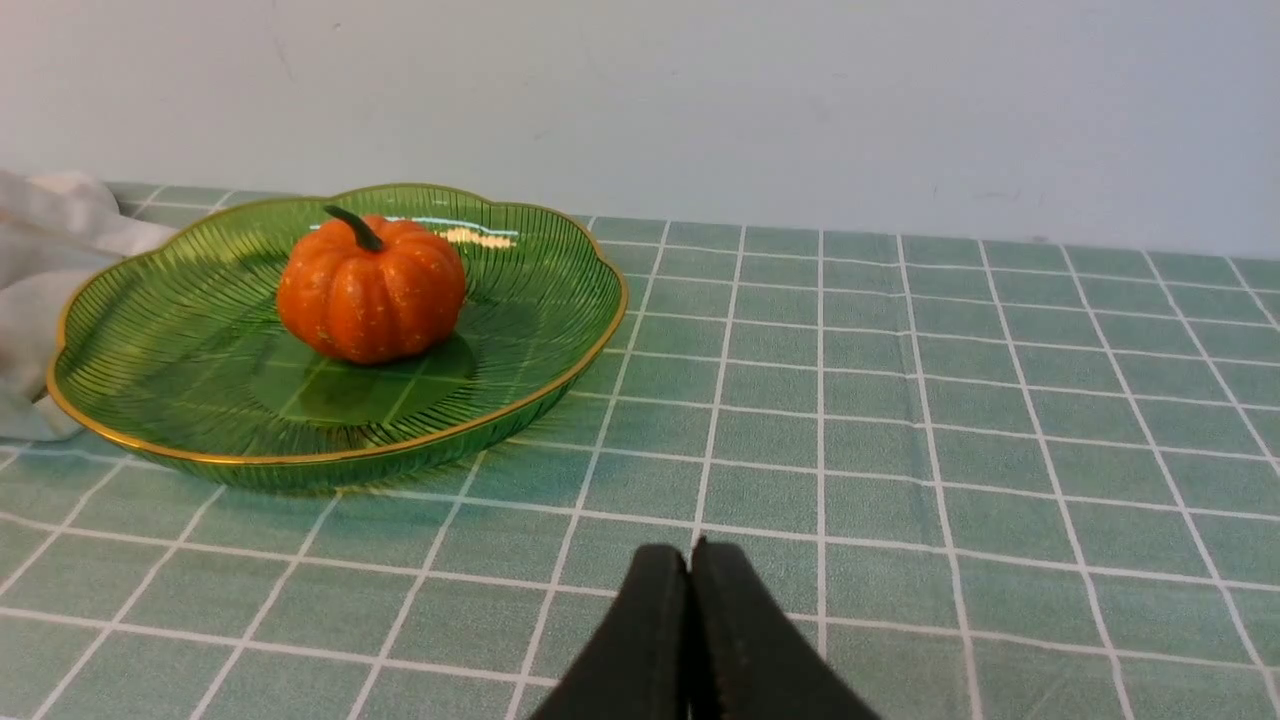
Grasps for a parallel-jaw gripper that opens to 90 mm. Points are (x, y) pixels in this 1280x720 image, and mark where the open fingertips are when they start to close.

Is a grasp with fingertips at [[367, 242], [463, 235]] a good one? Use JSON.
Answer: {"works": false, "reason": "finger_hits_object"}

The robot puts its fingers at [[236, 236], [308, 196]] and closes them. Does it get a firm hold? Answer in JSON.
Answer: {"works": false, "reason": "misses"}

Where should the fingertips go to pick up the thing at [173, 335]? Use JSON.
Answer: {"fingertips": [[57, 509], [219, 410]]}

